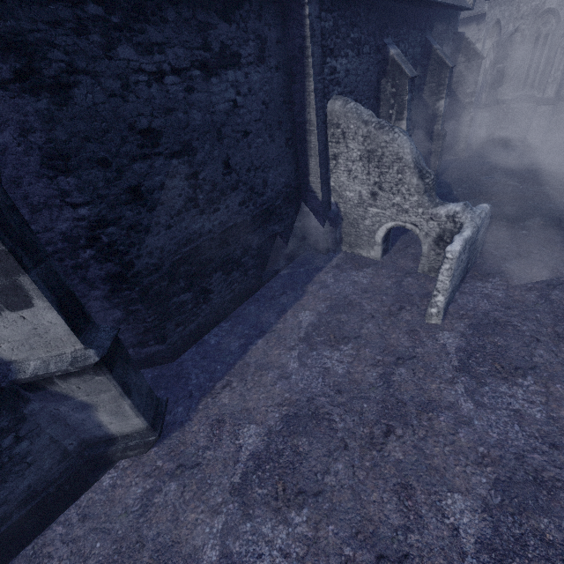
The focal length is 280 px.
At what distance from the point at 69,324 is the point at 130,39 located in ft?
15.1

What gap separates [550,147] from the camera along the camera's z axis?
1622 cm

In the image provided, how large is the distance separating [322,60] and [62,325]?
27.0 ft

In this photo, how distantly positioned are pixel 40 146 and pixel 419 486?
755 cm

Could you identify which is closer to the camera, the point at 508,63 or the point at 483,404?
the point at 483,404

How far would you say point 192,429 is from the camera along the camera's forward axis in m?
5.45

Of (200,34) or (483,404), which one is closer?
(483,404)

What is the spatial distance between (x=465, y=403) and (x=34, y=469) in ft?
23.9

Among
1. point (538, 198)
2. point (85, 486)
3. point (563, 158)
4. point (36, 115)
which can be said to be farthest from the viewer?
point (563, 158)

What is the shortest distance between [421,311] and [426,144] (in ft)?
34.3

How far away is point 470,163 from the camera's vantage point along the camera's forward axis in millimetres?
16078

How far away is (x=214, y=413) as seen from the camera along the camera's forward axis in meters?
5.65

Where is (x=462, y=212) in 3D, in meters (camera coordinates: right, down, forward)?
(4.48, -1.72, 7.00)

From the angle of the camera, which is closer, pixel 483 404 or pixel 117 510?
pixel 117 510

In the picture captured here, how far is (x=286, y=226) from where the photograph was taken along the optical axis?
9.21m

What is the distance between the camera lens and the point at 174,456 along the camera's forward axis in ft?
16.7

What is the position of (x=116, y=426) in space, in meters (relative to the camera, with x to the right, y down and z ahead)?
(-2.85, 2.49, 4.87)

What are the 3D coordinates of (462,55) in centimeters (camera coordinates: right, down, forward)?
(932, -1169, 1459)

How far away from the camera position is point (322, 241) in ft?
32.4

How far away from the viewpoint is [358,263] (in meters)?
9.32

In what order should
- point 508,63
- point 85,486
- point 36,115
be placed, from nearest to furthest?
point 36,115, point 85,486, point 508,63

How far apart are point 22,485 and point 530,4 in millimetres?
26668

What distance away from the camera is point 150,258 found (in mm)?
5805
